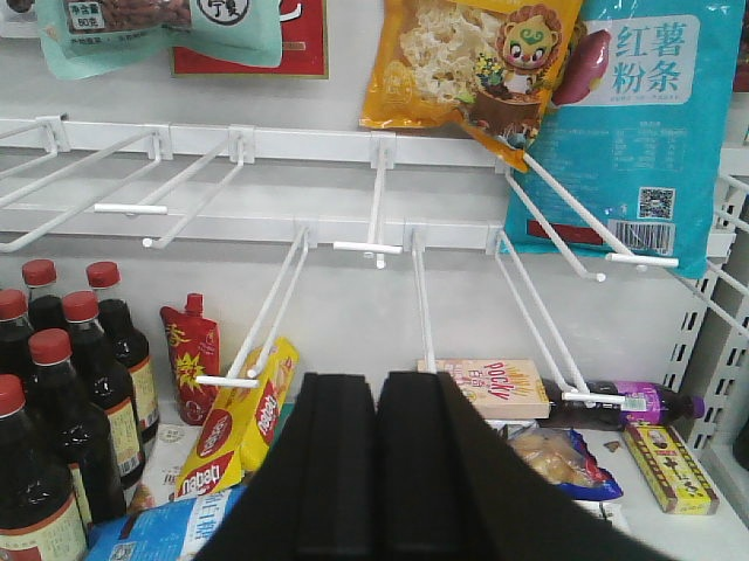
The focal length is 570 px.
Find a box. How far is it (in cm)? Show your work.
Pixel: (677, 482)
Edges: (646, 426), (696, 513)
Span in the image = √((696 − 646)² + (513 − 426)²) = 100 px
Physical span ≈ 11.6 cm
Distance from the camera = focal length × physical span ÷ span in the image = 570 × 11.6 ÷ 100 = 66.1 cm
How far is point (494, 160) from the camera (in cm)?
61.2
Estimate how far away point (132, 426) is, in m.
0.609
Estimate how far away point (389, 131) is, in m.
0.611
